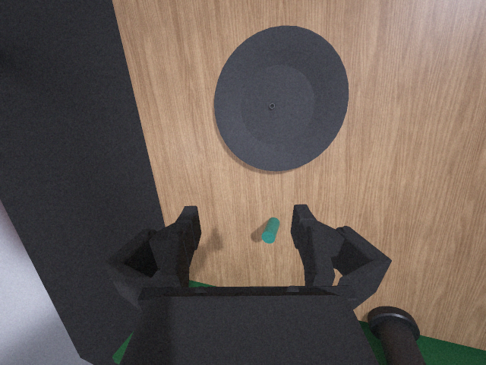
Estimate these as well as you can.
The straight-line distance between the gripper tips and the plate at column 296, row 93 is 30.0 cm.
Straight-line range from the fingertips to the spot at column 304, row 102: 29.6 cm.
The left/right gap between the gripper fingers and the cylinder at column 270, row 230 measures 5.4 cm to the right.
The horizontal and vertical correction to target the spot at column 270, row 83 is 4.9 cm to the right and 7.4 cm up.
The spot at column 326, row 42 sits 31.9 cm from the gripper's fingertips.
